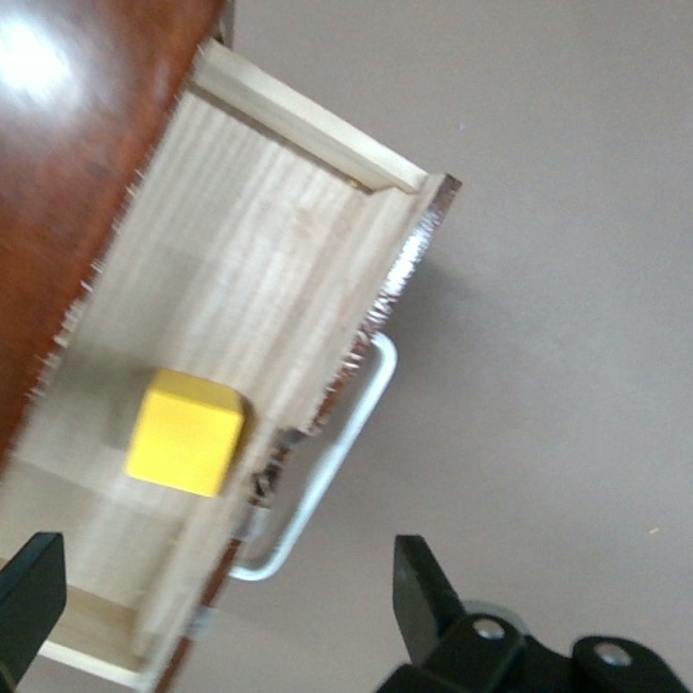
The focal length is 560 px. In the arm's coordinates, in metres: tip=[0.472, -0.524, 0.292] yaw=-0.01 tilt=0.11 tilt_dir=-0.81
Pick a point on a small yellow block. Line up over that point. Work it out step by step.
Small yellow block: at (191, 417)
Going straight down, the gripper lands at: (225, 434)
Gap right in the image: about -0.017 m
Gap up in the image: about 0.010 m
Image right, in the arm's axes = (cos(yaw), sin(yaw)) = (cos(-0.01), sin(-0.01)) = (1.000, -0.010)
Image up, in the arm's axes = (-sin(yaw), cos(yaw)) = (0.010, 1.000)
Move = gap right * image right + gap up * image up = -0.017 * (1.000, -0.010) + 0.010 * (0.010, 1.000) = (-0.017, 0.010) m
Goal = tip + move = (0.472, -0.524) + (-0.017, 0.010) = (0.455, -0.514) m
Length of the move = sqrt((-0.017)^2 + 0.010^2) = 0.01972 m
Lined up before the move (within 0.02 m)? 0.01972 < 0.02, so yes
